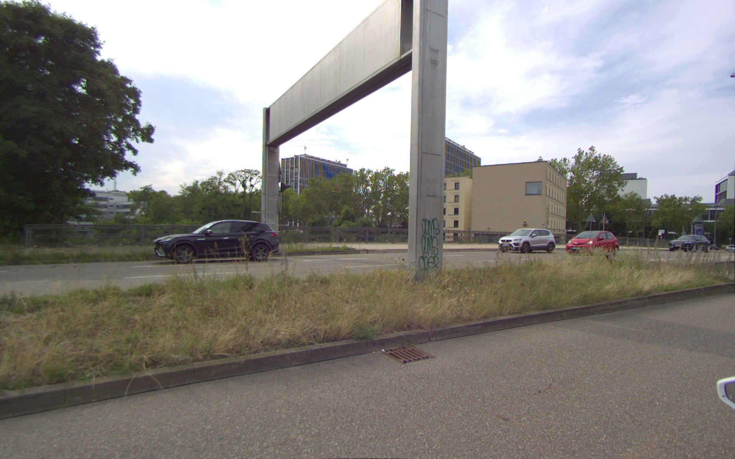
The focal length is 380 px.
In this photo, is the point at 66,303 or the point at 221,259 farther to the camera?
the point at 221,259

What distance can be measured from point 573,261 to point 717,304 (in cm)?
387

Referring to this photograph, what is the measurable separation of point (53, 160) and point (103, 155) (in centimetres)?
227

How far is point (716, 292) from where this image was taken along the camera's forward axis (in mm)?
10171

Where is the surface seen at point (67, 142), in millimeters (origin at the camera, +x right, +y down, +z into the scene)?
(-15668, -4500, 19525)

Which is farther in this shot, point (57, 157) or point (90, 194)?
point (90, 194)

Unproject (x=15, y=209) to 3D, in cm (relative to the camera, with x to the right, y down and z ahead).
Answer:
(-1714, -108, 1822)

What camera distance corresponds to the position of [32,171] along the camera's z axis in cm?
1775

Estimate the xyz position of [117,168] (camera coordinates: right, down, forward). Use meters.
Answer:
(-13.88, -3.37, 20.70)

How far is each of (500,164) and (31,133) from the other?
6482 cm

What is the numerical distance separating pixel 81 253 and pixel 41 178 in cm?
613

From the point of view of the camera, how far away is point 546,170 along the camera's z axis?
67.3 meters

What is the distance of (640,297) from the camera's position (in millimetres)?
8441

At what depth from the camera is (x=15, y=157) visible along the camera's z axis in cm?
1697

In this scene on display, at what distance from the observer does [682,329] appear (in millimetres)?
6166

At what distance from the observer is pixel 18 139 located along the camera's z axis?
19.4 meters

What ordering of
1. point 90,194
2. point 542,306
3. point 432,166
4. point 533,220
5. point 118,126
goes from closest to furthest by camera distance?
point 542,306 < point 432,166 < point 118,126 < point 90,194 < point 533,220

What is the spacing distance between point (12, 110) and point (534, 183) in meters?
68.1

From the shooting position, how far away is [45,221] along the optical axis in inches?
739

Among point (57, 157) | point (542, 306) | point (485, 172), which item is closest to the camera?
point (542, 306)

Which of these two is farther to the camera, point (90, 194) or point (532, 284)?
point (90, 194)

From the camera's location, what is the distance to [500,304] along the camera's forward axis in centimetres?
651

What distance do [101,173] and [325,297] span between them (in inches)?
906
